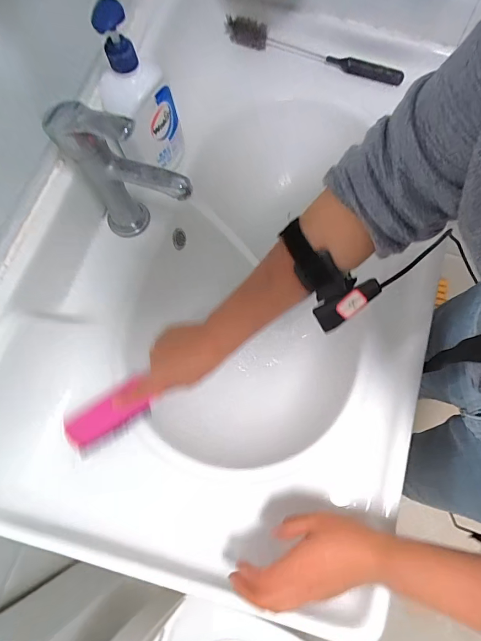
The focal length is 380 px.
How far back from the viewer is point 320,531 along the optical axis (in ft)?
1.08

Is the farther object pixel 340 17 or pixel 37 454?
pixel 340 17

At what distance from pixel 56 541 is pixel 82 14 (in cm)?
77.6

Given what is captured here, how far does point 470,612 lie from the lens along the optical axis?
0.25 m

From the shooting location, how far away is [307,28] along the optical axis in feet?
2.02

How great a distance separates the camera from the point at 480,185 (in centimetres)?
22.6

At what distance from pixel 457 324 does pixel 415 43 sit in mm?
445

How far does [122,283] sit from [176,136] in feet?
0.72

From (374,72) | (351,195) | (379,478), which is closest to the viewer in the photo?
(351,195)

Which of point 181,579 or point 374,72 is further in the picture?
point 374,72

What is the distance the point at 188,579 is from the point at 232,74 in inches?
27.65

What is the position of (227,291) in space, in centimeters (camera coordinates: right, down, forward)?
(-1.8, -4.6, 62.3)

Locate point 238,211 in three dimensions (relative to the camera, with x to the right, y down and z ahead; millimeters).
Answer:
(1, -180, 646)

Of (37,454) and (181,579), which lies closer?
(181,579)

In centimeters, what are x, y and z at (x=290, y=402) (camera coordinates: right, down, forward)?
(7.7, 12.6, 55.6)

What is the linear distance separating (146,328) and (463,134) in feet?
1.51

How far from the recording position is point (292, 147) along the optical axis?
63.7cm

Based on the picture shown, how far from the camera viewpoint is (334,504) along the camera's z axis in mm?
411

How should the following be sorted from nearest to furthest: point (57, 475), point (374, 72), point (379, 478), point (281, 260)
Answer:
point (281, 260), point (379, 478), point (57, 475), point (374, 72)

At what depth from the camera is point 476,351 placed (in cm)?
33.1

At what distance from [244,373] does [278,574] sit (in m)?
0.31

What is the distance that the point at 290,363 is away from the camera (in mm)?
589

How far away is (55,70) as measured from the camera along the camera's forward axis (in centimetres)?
78.4
